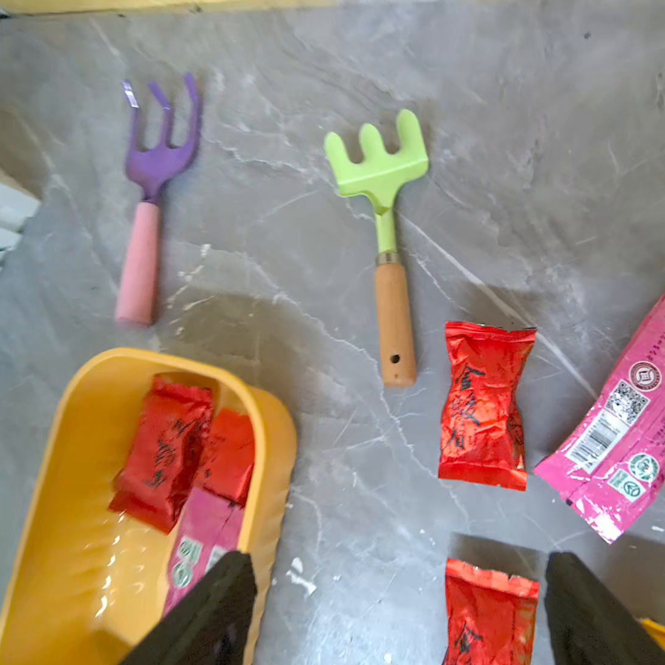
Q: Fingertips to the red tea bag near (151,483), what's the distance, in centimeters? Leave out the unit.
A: 26.1
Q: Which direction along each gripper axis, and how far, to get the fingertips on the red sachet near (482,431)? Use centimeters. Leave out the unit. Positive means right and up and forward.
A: [+5.3, -6.2, +12.9]
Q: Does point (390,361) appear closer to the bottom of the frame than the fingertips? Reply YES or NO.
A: NO
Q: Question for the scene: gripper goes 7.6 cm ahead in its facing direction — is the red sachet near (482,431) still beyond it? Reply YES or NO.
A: YES
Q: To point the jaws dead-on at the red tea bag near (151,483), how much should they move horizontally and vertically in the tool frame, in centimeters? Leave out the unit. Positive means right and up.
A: [-17.0, -12.6]
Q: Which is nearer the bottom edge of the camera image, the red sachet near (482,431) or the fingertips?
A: the fingertips
